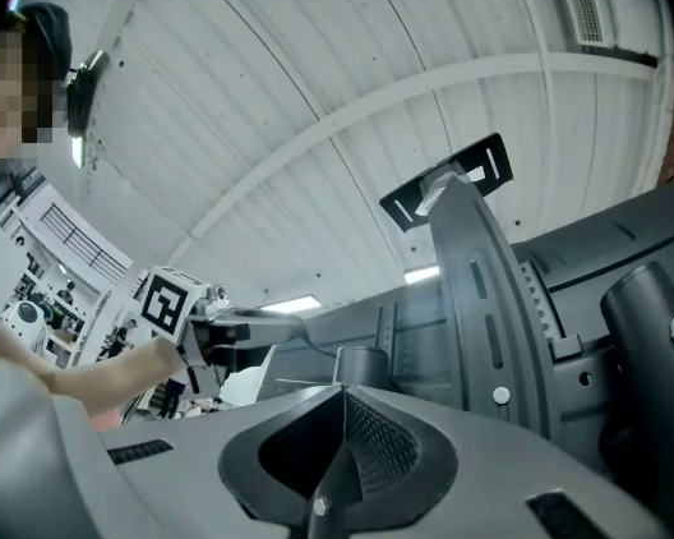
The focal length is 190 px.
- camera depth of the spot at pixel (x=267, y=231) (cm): 191.2
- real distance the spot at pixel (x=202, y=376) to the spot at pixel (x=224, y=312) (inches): 3.2
